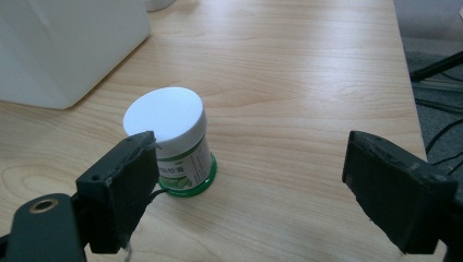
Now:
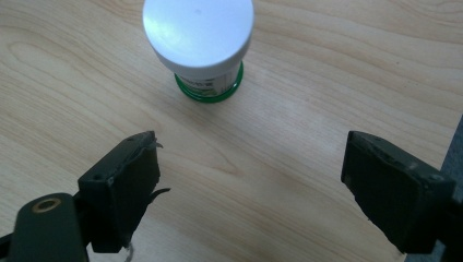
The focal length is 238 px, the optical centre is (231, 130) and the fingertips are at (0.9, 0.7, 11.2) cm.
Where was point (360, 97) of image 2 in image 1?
[327, 169]
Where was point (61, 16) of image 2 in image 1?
[72, 151]
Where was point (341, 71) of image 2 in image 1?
[302, 152]
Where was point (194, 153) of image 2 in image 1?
[175, 249]
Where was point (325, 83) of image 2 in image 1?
[292, 163]
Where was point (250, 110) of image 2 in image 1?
[227, 198]
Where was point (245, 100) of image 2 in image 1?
[221, 190]
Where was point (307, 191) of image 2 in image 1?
out of view
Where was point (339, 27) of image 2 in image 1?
[290, 123]
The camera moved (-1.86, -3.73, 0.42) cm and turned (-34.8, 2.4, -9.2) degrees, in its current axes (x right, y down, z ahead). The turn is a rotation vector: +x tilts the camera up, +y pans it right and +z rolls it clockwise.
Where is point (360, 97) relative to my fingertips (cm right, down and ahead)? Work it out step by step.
Same point in image 1: (327, 169)
Lens distortion: small
Corrected for the turn = (327, 169) rotated by (34.8, -2.4, 9.2) degrees = (326, 34)
Shift in y = 34 - 97 = -63 px
Pixels from centre = 34 - 130 = -96 px
Depth = (focal length * move down - pixels from centre * move ahead) / shift = (238 * (-3.73) - (-96) * 0.42) / (-63) = (-887.74 - (-40.32)) / (-63) = -847.42 / (-63) = 13.5 cm
Right of the camera = (x - centre x) * depth / focal length = (360 - 231) * 13.5 / 238 = 7.3 cm
Down from the camera = (y - centre y) * depth / focal length = (97 - 130) * 13.5 / 238 = -1.9 cm
Offset = (right, down, depth) - fingertips = (7.3, -1.9, 13.5) - (0.9, 0.7, 11.2) = (6.4, -2.6, 2.3) cm
Between the fingers? no
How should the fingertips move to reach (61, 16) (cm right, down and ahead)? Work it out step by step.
Same point in image 1: (72, 151)
Lens distortion: small
Corrected for the turn = (72, 151) rotated by (34.8, -2.4, 9.2) degrees = (36, -43)
Shift in y = -43 - 16 = -59 px
Pixels from centre = -43 - 130 = -173 px
Depth = (focal length * move down - pixels from centre * move ahead) / shift = (238 * (-3.73) - (-173) * 0.42) / (-59) = (-887.74 - (-72.66)) / (-59) = -815.08 / (-59) = 13.8 cm
Right of the camera = (x - centre x) * depth / focal length = (61 - 231) * 13.8 / 238 = -9.9 cm
Down from the camera = (y - centre y) * depth / focal length = (16 - 130) * 13.8 / 238 = -6.6 cm
Offset = (right, down, depth) - fingertips = (-9.9, -6.6, 13.8) - (0.9, 0.7, 11.2) = (-10.8, -7.3, 2.6) cm
Between the fingers? no
